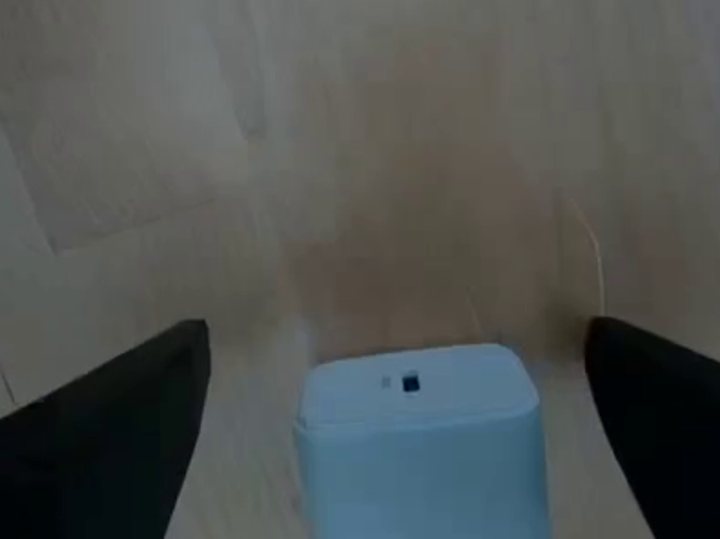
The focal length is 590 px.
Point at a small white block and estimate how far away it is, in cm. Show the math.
Pixel: (425, 450)
Opposite edges: (299, 467), (543, 450)
Span in the image = √((543 − 299)² + (467 − 450)²) = 245 px
Real span ≈ 3.5 cm
Distance from the camera = focal length × real span / span in the image = 590 × 3.5 / 245 = 8.4 cm
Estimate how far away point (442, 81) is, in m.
0.105
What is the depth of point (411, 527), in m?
0.085
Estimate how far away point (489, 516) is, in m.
0.085
